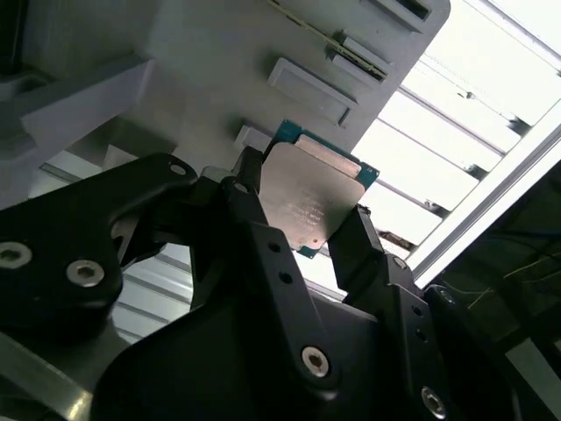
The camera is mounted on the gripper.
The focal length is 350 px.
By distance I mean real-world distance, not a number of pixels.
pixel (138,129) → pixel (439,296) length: 215 mm.
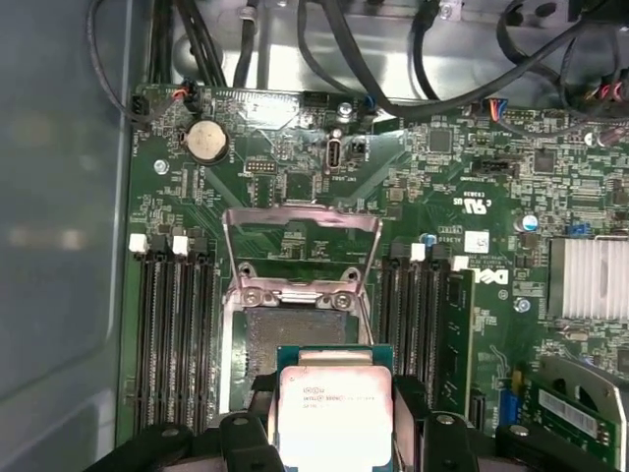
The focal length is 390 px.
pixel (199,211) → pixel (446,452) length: 160 mm.
